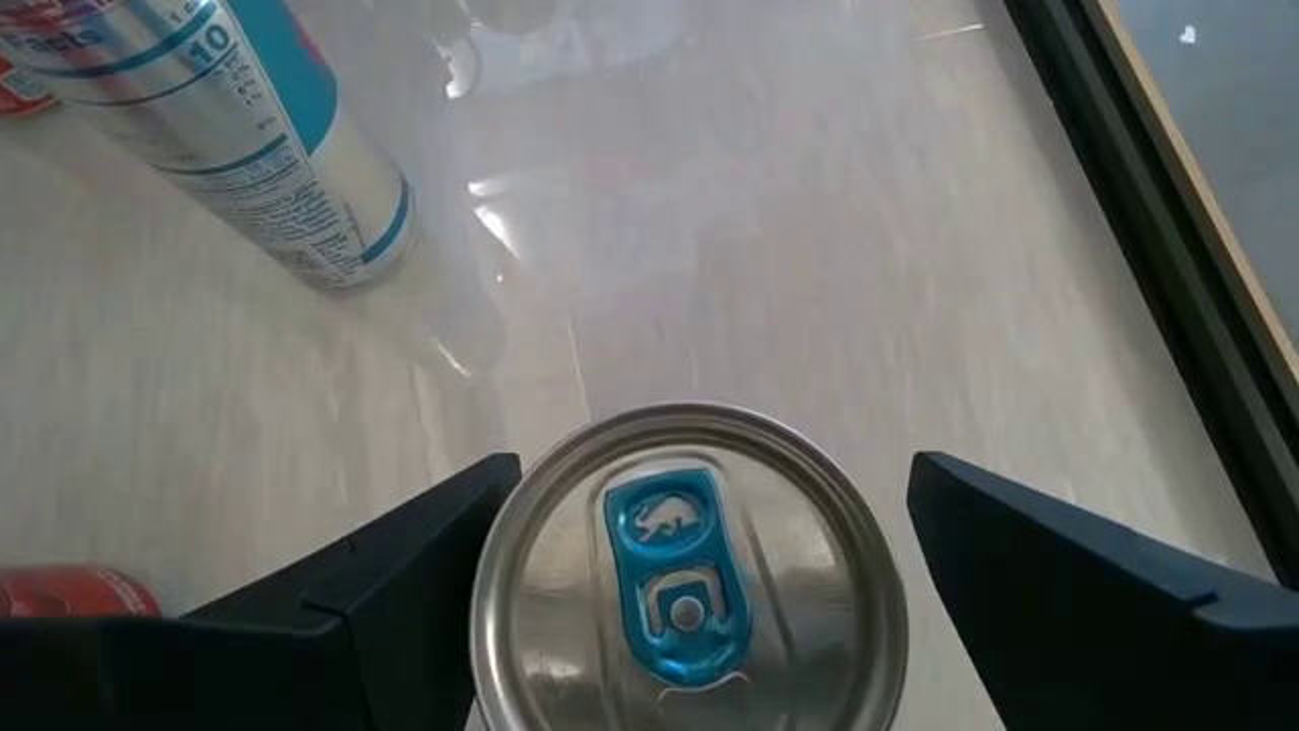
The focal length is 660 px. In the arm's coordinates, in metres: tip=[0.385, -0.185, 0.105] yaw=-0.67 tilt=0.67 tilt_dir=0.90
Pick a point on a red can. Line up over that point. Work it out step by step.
Red can: pixel (47, 589)
Spot straight below the gripper: (726, 477)
Error right in the image ≈ -0.172 m
Error up in the image ≈ -0.019 m
Image right, in the arm's axes = (cos(yaw), sin(yaw)) = (cos(-0.67), sin(-0.67)) = (0.784, -0.621)
Image up, in the arm's axes = (-sin(yaw), cos(yaw)) = (0.621, 0.784)
Move = error right × image right + error up × image up = -0.172 × (0.784, -0.621) + (-0.019) × (0.621, 0.784) = (-0.147, 0.092) m
Goal = tip + move = (0.385, -0.185) + (-0.147, 0.092) = (0.238, -0.093) m
Distance to move = √((-0.147)² + 0.092²) = 0.173 m
Lined up to begin with (within 0.02 m)? 0.173 ≥ 0.02, so no
